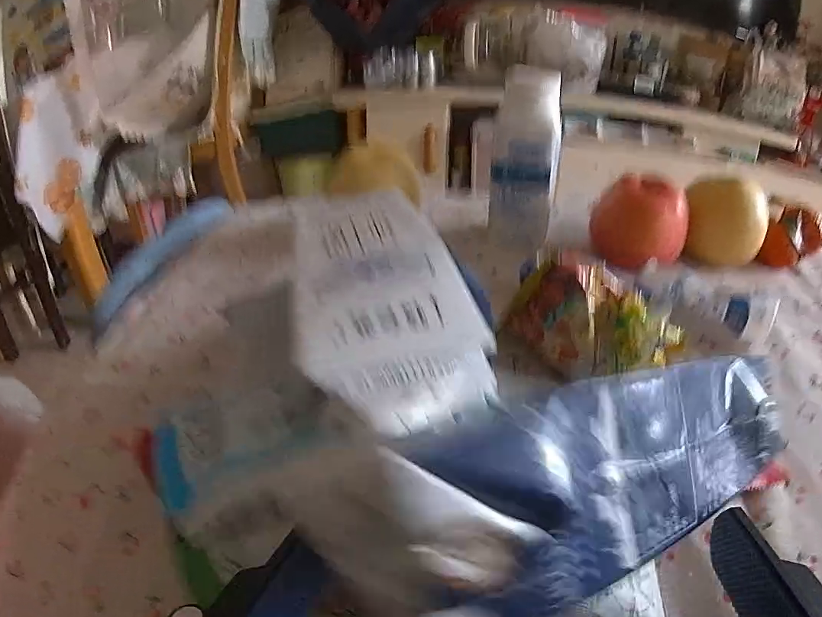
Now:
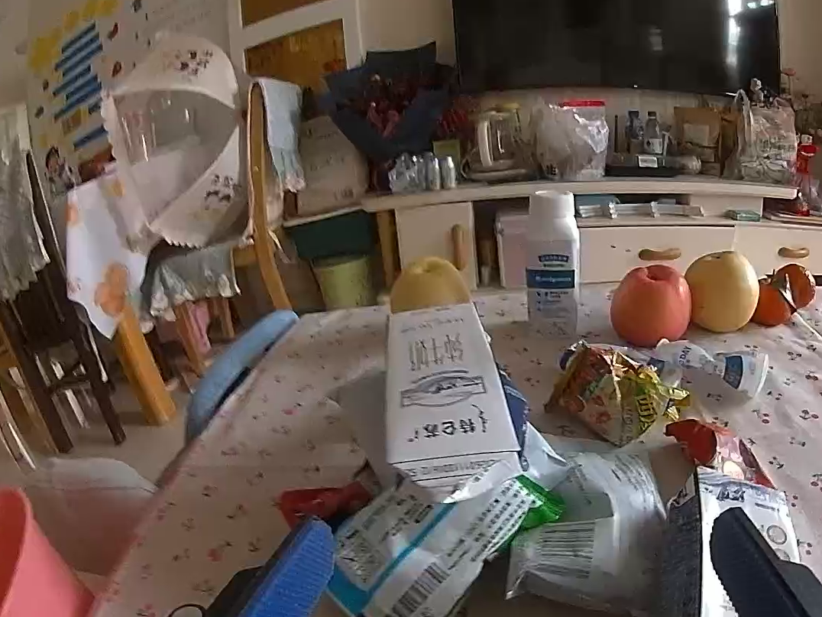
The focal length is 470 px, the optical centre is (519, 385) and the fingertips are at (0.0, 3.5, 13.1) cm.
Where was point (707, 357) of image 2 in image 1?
[703, 294]
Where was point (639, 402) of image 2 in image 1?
[618, 340]
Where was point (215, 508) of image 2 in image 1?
[93, 439]
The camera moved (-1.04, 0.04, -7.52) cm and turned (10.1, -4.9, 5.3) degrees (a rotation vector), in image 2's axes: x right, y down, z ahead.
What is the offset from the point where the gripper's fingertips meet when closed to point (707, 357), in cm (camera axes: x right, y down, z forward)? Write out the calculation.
Match in image 1: (703, 294)
Lens distortion: small
Without the rotation = (703, 294) rotated by (-10.1, 4.9, -5.3) degrees = (741, 357)
Shift in x = 741 - 707 = 34 px
Pixels from centre = 741 - 519 = 222 px
Depth = (focal length * move right - pixels from centre * move ahead) / shift = (470 * (-1.04) - 222 * (-7.52)) / 34 = (-488.8 - (-1669.44)) / 34 = 1180.64 / 34 = 34.7 cm
Right of the camera: about 14.7 cm
Down from the camera: about -2.2 cm
Offset = (right, down, depth) - fingertips = (14.7, -2.2, 34.7) - (0.0, 3.5, 13.1) = (14.7, -5.7, 21.6) cm
Would closing now pinch that exact spot? no
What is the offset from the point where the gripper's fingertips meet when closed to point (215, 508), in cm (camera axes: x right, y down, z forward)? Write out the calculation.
Match in image 1: (93, 439)
Lens distortion: too large to triangulate
Depth: about 26.7 cm
Right of the camera: about -21.0 cm
Down from the camera: about 8.5 cm
Offset = (right, down, depth) - fingertips = (-21.0, 8.5, 26.7) - (0.0, 3.5, 13.1) = (-21.0, 5.0, 13.6) cm
Would closing now pinch that exact spot? no
